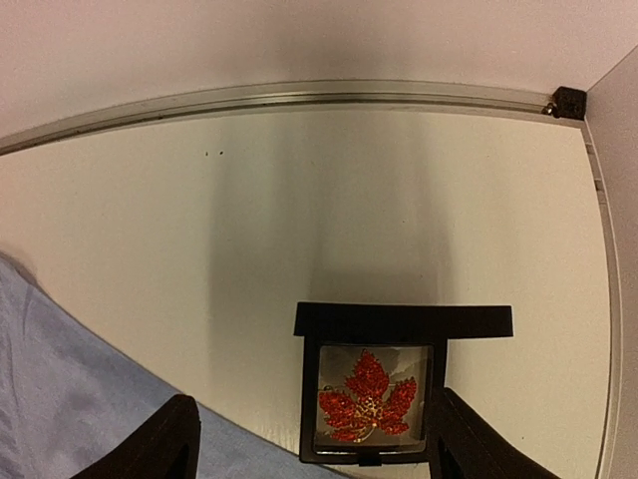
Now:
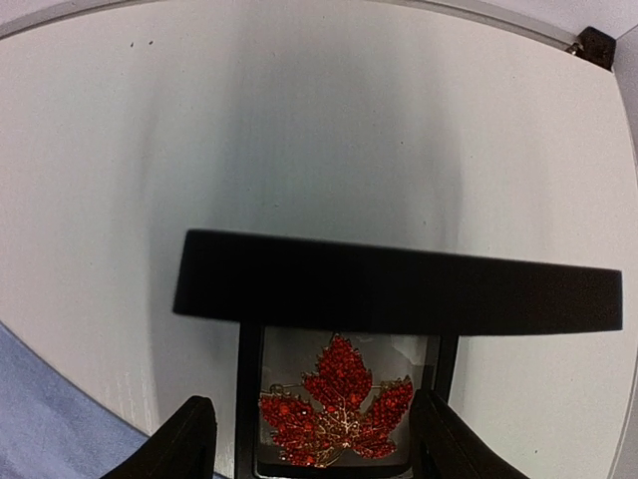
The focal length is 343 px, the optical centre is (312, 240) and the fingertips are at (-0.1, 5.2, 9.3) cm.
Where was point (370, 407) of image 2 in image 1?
[388, 397]
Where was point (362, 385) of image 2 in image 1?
[382, 382]
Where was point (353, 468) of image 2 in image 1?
[380, 444]
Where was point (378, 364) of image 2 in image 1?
[392, 368]
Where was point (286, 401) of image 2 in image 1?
[334, 395]
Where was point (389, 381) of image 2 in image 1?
[400, 381]
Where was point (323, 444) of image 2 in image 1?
[359, 424]
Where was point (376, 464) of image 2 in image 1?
[398, 443]
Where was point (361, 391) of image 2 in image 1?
[382, 386]
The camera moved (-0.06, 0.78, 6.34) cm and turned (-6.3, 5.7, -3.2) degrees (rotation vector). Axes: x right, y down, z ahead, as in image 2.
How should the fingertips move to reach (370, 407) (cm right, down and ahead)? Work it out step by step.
In image 1: (388, 397)
Lens distortion: too large to triangulate
Depth ≈ 9.7 cm
Right of the camera ≈ 1.8 cm
Down from the camera ≈ 5.2 cm
From the fingertips = (right, down, depth) − fingertips = (1.8, 5.2, 9.7) − (-0.1, 5.2, 9.3) = (1.9, 0.0, 0.4) cm
Would the fingertips close on that exact spot? yes
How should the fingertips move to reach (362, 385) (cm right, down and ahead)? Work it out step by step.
In image 1: (382, 382)
Lens distortion: too large to triangulate
Depth ≈ 9.8 cm
Right of the camera ≈ 1.5 cm
Down from the camera ≈ 4.4 cm
From the fingertips = (right, down, depth) − fingertips = (1.5, 4.4, 9.8) − (-0.1, 5.2, 9.3) = (1.6, -0.8, 0.5) cm
Would the fingertips close on that exact spot? maybe
